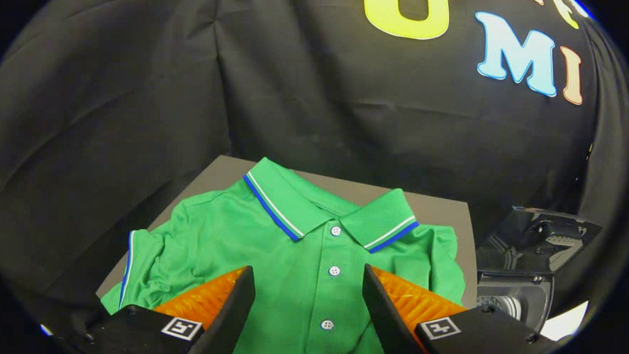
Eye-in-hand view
The grey table at (x=209, y=174) vs the surface at (x=134, y=279): how much deeper into the scene is the first? The grey table at (x=209, y=174) is farther from the camera than the surface at (x=134, y=279) by 19.8 centimetres.
At what distance from the camera does the green polo shirt at (x=286, y=247) appear? The camera sees the green polo shirt at (x=286, y=247) at a depth of 21.3 centimetres.
What is the true 3D distance from the grey table at (x=209, y=174) to the surface at (x=332, y=199)? In the real scene, the grey table at (x=209, y=174) and the surface at (x=332, y=199) are separated by 21.3 centimetres, point to point.
Depth reading at the surface at (x=139, y=247)? The surface at (x=139, y=247) sits 17.8 centimetres from the camera.
closer one? the surface at (x=295, y=103) / the surface at (x=277, y=321) Between the surface at (x=295, y=103) and the surface at (x=277, y=321), the one that comes first in depth is the surface at (x=277, y=321).
I'd like the distance from the camera to the surface at (x=197, y=38). The distance from the camera to the surface at (x=197, y=38) comes out to 53.8 centimetres.
